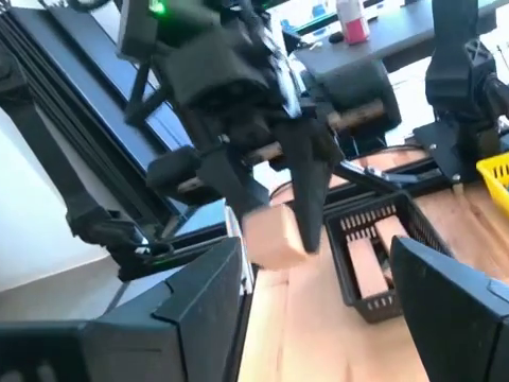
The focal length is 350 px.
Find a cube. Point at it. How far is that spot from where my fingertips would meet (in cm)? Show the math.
Where the fingertips would meet: pixel (321, 250), depth ≈ 10.9 cm
Cube: pixel (273, 236), depth ≈ 20.1 cm
Ahead = object depth − fingertip depth = 20.1 − 10.9 = 9.2 cm
Right of the fingertips ≈ -1.9 cm
Down from the fingertips ≈ 0.7 cm
Total distance = √(ahead² + right² + down²) = √(9.2² + (-1.9)² + 0.7²) = 9.4 cm
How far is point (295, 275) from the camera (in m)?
0.474
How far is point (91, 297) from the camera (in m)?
2.297
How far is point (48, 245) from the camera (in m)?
2.724
